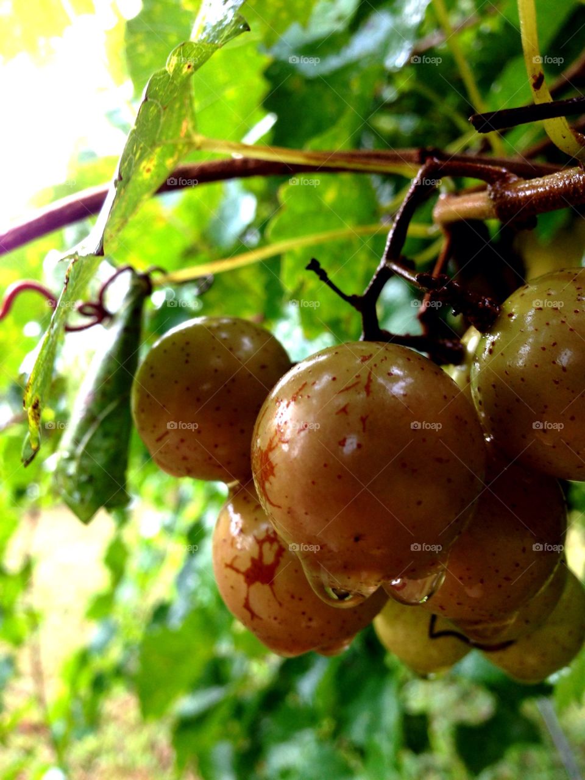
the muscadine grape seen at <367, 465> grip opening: 1 in
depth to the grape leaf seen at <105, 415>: 5 in
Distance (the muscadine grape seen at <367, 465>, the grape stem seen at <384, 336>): 1 in
